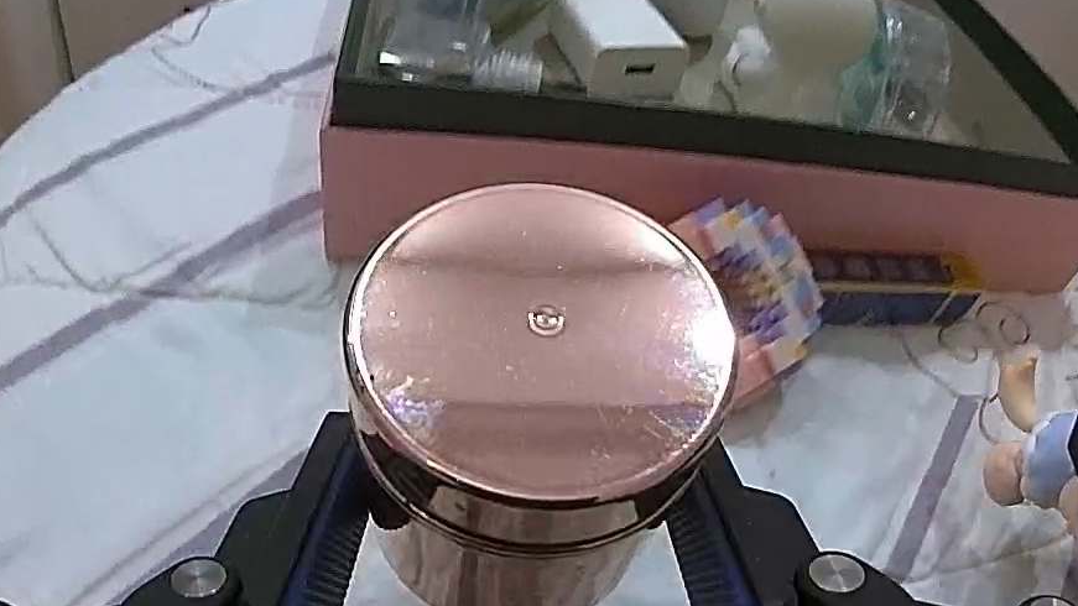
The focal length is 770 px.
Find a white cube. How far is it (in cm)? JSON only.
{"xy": [619, 42], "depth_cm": 27.2}
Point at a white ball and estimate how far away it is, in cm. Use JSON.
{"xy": [818, 14], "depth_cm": 25.0}
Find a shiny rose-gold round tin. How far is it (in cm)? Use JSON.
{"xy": [542, 355], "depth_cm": 8.2}
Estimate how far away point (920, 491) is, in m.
0.181
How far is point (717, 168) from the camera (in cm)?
19.7
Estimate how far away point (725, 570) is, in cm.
7.8
